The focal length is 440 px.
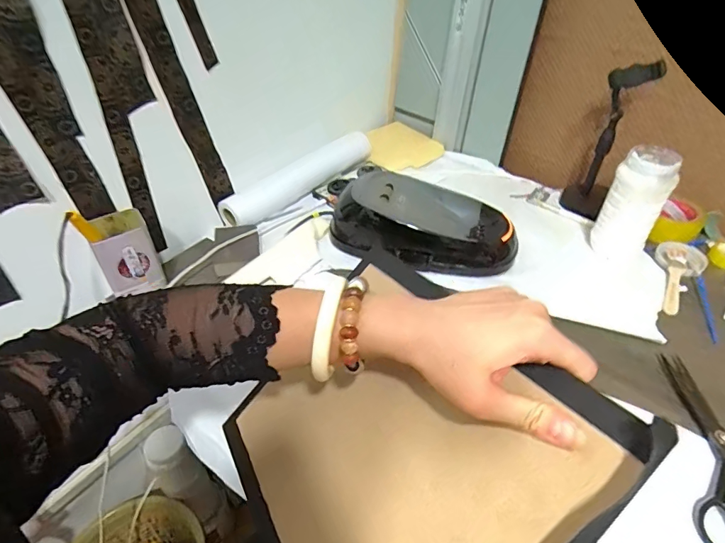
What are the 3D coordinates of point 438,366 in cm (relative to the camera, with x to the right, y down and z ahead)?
(4.8, 6.1, 27.9)

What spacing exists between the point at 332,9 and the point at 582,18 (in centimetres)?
42.1

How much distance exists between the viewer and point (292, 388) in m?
0.42

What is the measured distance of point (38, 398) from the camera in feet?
0.81

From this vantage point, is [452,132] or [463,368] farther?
[452,132]

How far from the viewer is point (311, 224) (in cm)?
73.3

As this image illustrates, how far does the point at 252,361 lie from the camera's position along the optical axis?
1.051 feet

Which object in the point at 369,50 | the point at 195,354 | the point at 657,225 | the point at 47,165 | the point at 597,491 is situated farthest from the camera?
the point at 369,50

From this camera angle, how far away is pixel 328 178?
2.845 feet

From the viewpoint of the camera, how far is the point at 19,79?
49.2cm

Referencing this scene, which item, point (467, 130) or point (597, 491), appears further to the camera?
point (467, 130)

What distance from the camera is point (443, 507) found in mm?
277

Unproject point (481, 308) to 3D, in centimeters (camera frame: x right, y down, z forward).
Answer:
(7.8, 2.4, 28.6)

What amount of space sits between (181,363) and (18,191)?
384 mm

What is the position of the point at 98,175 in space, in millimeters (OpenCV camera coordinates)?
(-362, -132, 599)

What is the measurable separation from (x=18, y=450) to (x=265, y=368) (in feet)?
0.48

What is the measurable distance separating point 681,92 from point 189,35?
2.538 ft

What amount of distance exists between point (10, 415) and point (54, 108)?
1.475 ft

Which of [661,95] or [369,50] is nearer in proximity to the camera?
[661,95]

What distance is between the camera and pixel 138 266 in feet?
2.01

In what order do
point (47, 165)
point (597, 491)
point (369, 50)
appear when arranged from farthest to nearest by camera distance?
point (369, 50), point (47, 165), point (597, 491)

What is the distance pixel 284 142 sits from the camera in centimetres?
98.1

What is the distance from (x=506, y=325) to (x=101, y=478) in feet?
2.86
